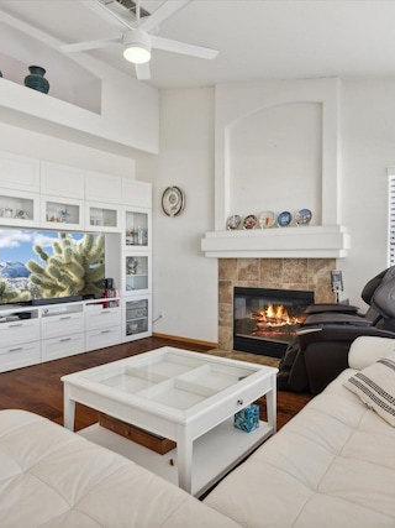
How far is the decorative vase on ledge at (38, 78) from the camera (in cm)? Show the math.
Opposite edges: (24, 79), (49, 88)
Actual span ~ 27.8 cm
Span in pixels = sqrt((49 - 24)**2 + (88 - 79)**2) = 27 px
Focal length ~ 400 px
Distance = focal length * actual span / span in pixels = 400 * 27.8 / 27 = 411.9 cm
